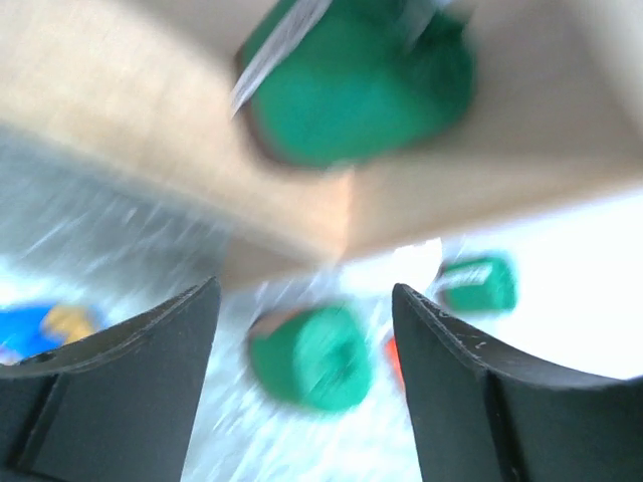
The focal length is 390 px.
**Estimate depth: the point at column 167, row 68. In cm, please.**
Somewhere near 23.6 cm.

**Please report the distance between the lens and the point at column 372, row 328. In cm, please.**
61.3 cm from the camera.

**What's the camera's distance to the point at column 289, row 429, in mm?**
The point at column 289, row 429 sits about 483 mm away.

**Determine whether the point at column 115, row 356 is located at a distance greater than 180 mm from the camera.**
No.

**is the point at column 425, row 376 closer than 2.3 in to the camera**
No.

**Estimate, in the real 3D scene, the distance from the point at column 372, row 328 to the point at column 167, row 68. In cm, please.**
Roughly 47.9 cm in a straight line.

